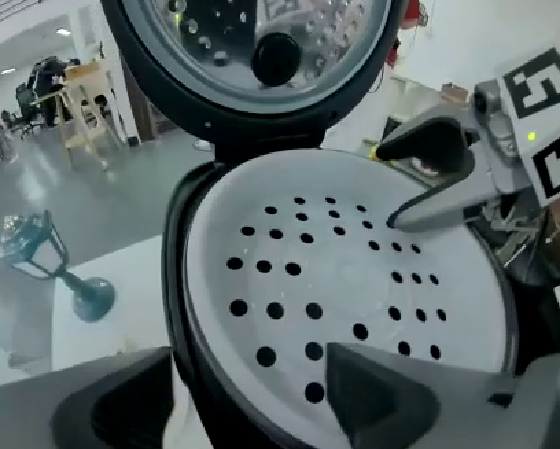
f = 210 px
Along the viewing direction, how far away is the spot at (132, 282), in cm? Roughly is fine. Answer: 28 cm
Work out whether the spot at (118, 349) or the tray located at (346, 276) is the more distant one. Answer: the spot at (118, 349)
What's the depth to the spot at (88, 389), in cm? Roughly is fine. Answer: 3 cm
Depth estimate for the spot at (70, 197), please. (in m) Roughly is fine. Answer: 1.20 m
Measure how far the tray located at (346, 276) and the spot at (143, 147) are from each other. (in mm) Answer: 2206 mm
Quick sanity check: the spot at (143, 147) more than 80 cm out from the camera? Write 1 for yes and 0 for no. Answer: 1
